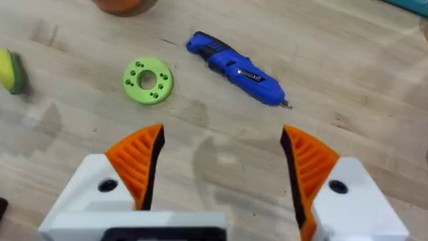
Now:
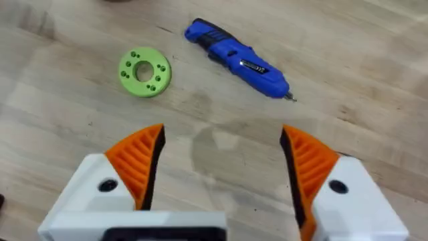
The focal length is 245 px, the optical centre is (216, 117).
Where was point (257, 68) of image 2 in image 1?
[254, 77]
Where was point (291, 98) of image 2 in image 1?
[286, 105]
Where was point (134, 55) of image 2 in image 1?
[138, 65]
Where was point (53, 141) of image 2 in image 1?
[58, 147]
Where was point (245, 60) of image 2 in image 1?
[242, 70]
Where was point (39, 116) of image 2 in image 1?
[45, 123]
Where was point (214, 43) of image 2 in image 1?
[214, 54]
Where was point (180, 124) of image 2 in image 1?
[181, 131]
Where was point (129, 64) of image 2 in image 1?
[133, 73]
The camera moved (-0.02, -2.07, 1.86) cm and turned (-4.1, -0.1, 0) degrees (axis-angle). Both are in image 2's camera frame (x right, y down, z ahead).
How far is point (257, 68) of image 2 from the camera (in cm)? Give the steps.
Match in image 1: (254, 77)
Lens distortion: small
Without the rotation = (254, 77) rotated by (4.1, 0.1, 0) degrees = (255, 59)
Disparity in y = 59 - 68 = -9 px, too small to triangulate
Estimated depth: about 40.3 cm
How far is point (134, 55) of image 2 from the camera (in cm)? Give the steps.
Match in image 1: (138, 65)
Lens distortion: small
Without the rotation = (138, 65) rotated by (4.1, 0.1, 0) degrees = (137, 46)
Disparity in y = 46 - 55 = -9 px, too small to triangulate
Estimated depth: about 43.5 cm
